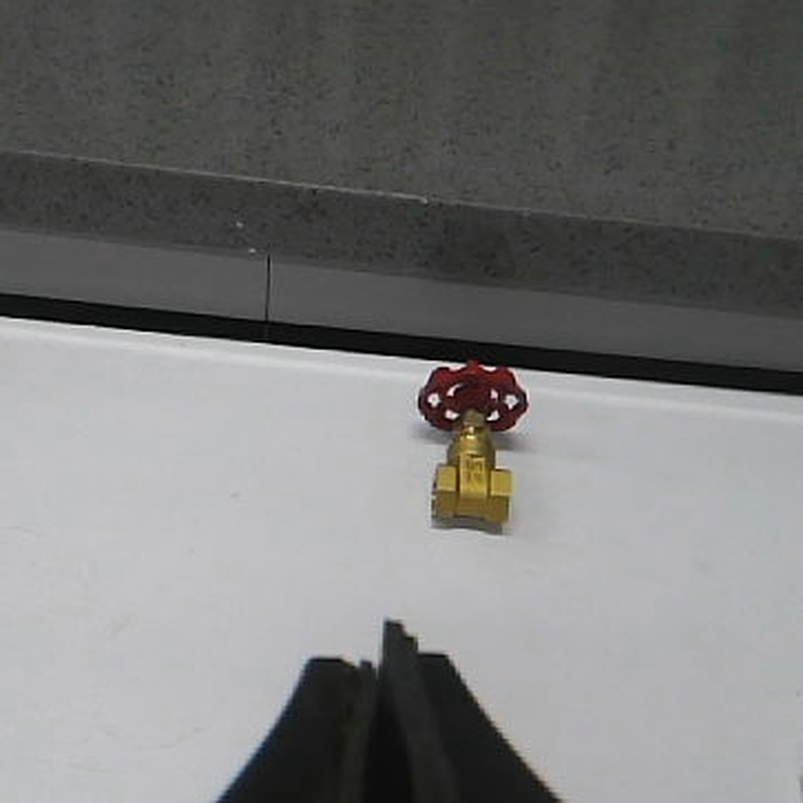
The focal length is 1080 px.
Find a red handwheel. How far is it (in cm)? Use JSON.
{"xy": [472, 388], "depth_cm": 50.5}
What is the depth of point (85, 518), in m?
0.473
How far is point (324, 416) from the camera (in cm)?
53.8
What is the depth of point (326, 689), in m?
0.110
